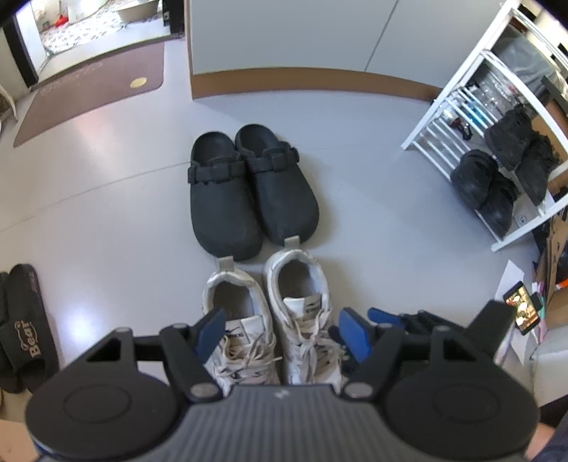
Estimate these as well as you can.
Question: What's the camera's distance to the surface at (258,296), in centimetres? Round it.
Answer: ~37 cm

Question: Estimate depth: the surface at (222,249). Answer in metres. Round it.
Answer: ~0.42 m

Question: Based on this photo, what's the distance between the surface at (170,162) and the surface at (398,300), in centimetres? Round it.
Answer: ~57 cm

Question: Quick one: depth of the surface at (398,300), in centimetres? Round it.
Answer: ~49 cm

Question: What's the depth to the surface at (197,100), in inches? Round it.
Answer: ~23 in

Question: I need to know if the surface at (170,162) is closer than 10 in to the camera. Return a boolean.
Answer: False

